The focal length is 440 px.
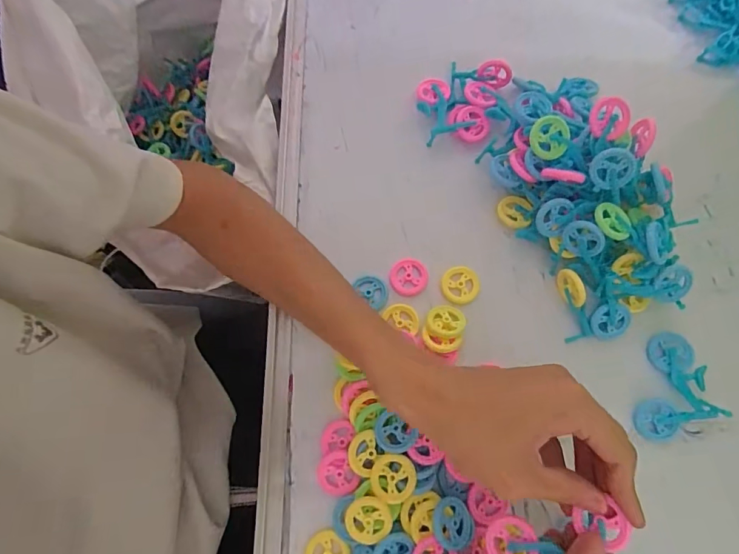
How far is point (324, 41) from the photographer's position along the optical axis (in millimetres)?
415

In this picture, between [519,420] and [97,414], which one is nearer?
[519,420]

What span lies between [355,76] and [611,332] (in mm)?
312

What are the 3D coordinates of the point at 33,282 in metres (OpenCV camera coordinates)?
(-0.189, 0.003, 0.266)

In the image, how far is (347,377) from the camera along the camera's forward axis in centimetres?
31.7

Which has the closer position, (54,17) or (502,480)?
(502,480)

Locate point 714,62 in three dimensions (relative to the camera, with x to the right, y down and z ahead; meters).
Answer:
(0.322, -0.199, 0.377)

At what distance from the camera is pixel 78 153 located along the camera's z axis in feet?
0.877

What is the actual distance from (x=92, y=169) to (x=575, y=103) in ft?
1.151

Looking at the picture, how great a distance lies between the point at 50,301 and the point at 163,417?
0.122 m

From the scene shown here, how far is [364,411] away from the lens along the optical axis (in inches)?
11.94

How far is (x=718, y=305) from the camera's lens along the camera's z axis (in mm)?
319

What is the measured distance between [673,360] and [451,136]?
24.8cm

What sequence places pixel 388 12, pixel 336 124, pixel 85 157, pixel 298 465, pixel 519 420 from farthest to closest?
pixel 388 12, pixel 336 124, pixel 298 465, pixel 85 157, pixel 519 420

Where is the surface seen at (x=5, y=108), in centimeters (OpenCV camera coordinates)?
(-19.3, -9.0, 25.2)

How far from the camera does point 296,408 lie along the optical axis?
0.333 metres

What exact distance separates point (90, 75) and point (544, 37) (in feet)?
1.248

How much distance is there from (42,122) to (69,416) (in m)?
0.183

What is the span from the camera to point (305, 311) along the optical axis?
280 mm

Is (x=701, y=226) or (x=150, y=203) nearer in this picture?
(x=150, y=203)

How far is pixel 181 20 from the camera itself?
0.557m

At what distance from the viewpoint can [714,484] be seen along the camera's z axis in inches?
11.31

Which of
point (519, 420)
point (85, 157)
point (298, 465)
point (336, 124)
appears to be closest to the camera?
point (519, 420)
